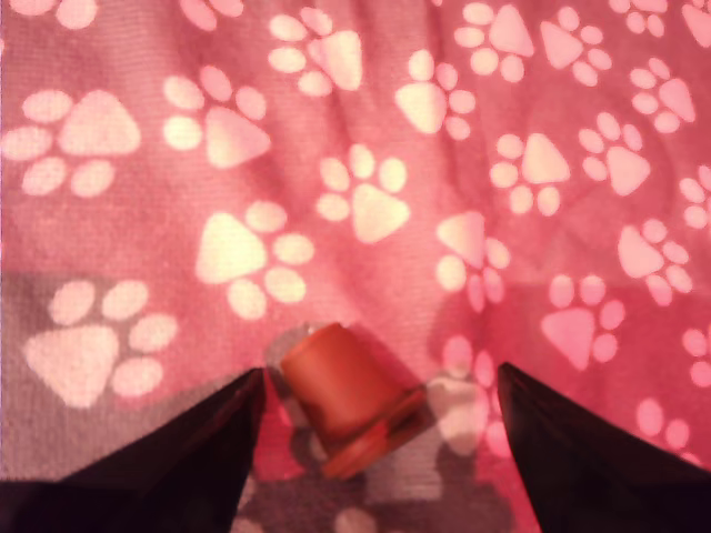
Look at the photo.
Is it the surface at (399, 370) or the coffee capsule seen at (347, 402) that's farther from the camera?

the surface at (399, 370)

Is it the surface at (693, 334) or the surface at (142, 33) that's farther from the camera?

the surface at (693, 334)

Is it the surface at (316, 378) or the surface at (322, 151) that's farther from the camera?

the surface at (322, 151)

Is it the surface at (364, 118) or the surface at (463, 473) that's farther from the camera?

the surface at (364, 118)

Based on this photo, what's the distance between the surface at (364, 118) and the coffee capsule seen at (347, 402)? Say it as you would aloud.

nine centimetres

